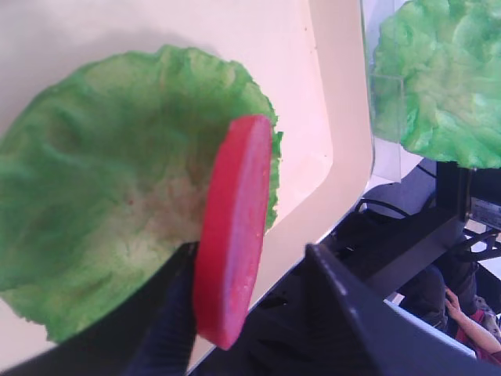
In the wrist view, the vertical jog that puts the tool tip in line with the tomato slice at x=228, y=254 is 1.5 cm up.
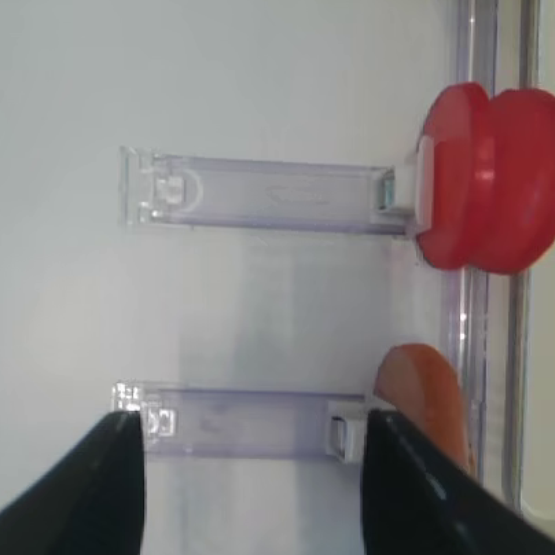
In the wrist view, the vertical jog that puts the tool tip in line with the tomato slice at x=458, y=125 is 2.7 cm up.
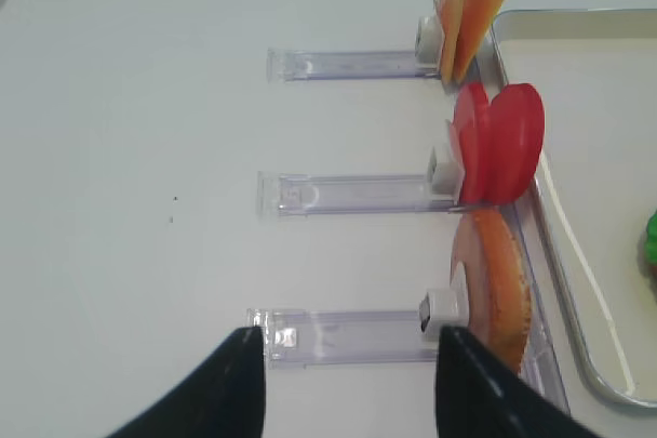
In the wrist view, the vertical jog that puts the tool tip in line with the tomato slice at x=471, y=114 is 1.1 cm up.
